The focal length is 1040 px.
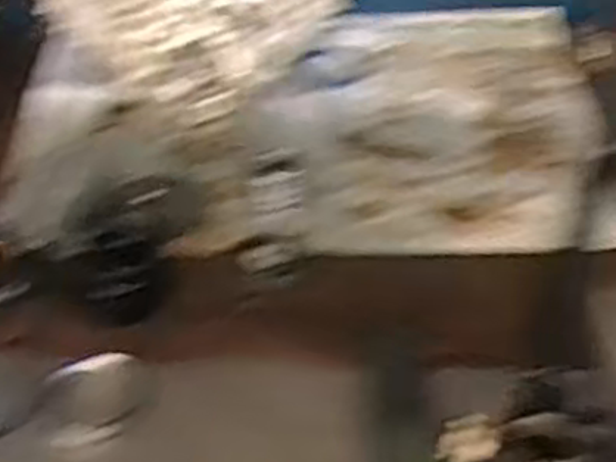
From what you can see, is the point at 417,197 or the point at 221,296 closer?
the point at 221,296

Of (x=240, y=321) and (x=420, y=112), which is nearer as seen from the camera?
(x=240, y=321)

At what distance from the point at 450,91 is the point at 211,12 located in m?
0.13

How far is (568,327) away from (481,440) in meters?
0.09

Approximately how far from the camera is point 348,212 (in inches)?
19.32

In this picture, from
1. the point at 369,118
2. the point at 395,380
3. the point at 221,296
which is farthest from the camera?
the point at 369,118

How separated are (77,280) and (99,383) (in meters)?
0.05

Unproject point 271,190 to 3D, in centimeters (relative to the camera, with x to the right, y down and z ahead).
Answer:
(-1.7, -1.9, 48.3)

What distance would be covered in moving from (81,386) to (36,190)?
125 millimetres

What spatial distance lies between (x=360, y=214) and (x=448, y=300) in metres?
0.07

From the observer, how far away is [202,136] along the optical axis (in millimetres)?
548

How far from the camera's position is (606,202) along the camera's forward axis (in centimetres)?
47.4

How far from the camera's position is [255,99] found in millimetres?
557

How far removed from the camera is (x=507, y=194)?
49.2 centimetres

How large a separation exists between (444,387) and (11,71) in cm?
32.2

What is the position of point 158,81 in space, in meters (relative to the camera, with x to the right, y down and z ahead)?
(-0.079, -0.079, 0.547)

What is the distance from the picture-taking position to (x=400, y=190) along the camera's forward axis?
0.50m

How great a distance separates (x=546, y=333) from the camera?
435mm

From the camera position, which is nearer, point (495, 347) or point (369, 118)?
point (495, 347)

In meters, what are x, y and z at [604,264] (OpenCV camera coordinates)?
(0.129, 0.014, 0.454)

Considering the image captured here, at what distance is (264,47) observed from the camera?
54.4 centimetres

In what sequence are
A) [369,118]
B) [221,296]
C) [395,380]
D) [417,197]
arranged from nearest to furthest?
[395,380]
[221,296]
[417,197]
[369,118]

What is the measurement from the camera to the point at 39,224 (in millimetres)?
469
